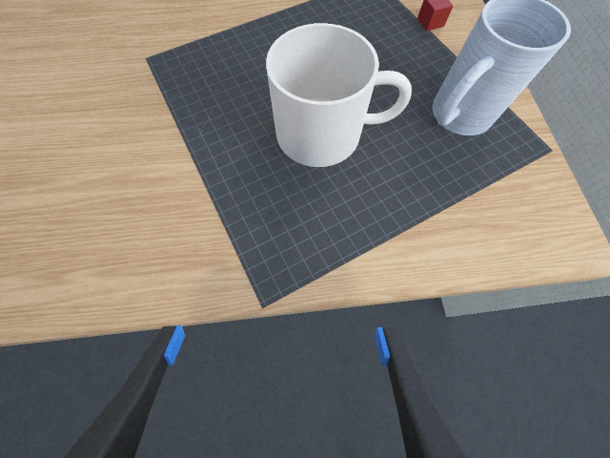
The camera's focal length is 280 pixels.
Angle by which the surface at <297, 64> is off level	90°
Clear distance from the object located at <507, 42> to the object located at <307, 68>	1 in
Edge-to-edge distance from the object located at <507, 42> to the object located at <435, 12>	4 in
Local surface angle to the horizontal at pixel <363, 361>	0°
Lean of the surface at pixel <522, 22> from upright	0°
